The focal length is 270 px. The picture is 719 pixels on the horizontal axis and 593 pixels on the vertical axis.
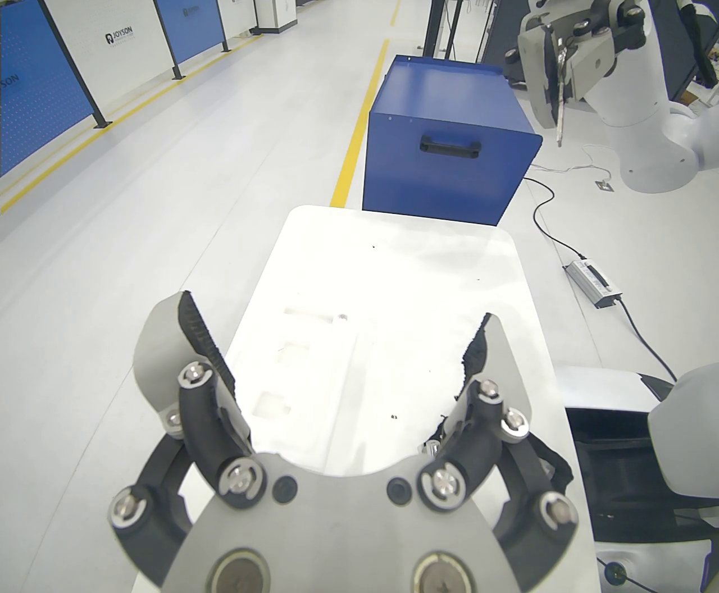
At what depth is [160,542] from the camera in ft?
0.187

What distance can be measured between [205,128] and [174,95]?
46.27 inches

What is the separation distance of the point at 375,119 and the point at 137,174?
85.23 inches

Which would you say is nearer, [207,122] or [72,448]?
[72,448]

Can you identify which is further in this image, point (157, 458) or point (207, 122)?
point (207, 122)

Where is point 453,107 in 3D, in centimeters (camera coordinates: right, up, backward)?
(27.9, 49.9, -66.6)

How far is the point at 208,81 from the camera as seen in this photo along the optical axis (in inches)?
125.76

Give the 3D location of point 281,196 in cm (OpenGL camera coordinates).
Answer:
(-42.3, 70.8, -179.3)

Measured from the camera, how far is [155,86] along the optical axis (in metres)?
3.142

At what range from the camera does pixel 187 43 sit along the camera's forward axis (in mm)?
3249

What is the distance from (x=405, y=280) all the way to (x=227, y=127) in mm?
2663

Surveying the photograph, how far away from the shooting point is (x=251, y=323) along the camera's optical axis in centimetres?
48.9

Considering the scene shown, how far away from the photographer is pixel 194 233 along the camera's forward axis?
157.0 centimetres

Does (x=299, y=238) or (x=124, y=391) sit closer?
(x=299, y=238)

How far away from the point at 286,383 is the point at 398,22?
7.029m

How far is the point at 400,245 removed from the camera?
671 mm

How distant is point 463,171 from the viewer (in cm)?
67.9

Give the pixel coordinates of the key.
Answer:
[560,119]
